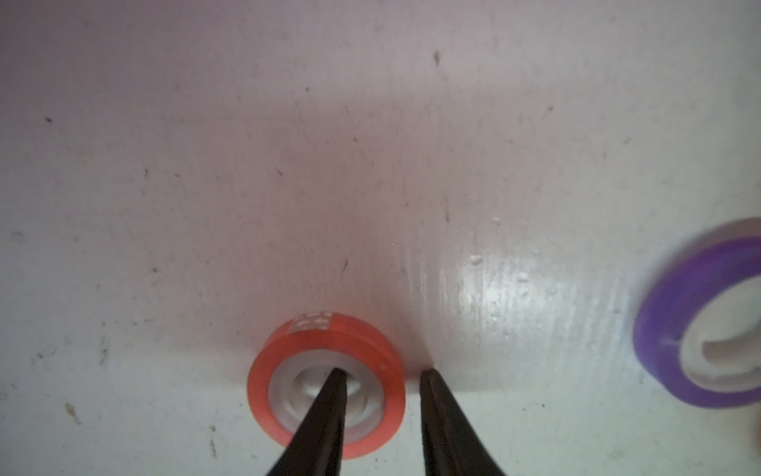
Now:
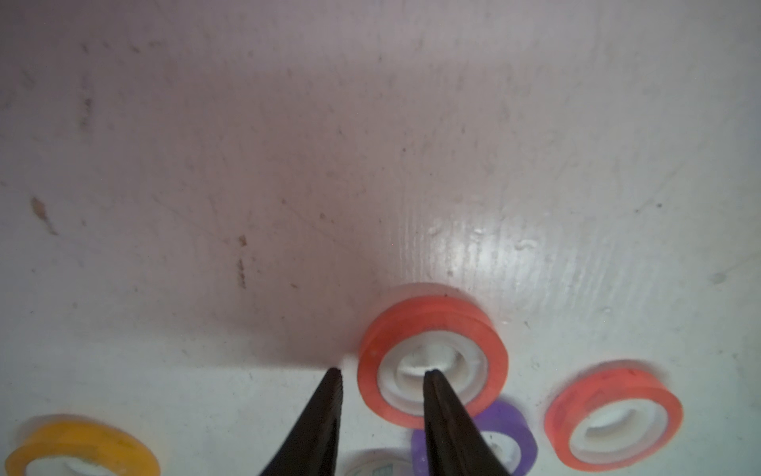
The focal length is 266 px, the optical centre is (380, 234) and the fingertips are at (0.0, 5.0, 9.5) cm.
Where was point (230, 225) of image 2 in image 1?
[204, 418]
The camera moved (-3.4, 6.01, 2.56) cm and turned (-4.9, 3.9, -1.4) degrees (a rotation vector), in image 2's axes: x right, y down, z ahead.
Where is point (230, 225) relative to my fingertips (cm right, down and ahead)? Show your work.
In image 1: (204, 418)
Lens distortion: small, but non-square pixels can throw off triangulation
Depth by eye ≈ 8.0 cm
Right of the camera = (x - centre x) * depth / focal length = (230 - 380) * 8.0 / 266 = -4.5 cm
Down from the camera = (y - centre y) * depth / focal length = (225 - 234) * 8.0 / 266 = -0.3 cm
From the fingertips = (right, down, depth) - fingertips = (-4.5, -0.3, 8.0) - (0.0, 5.0, 9.5) = (-4.5, -5.3, -1.5) cm
If I closed now, would that point be between the fingertips? no
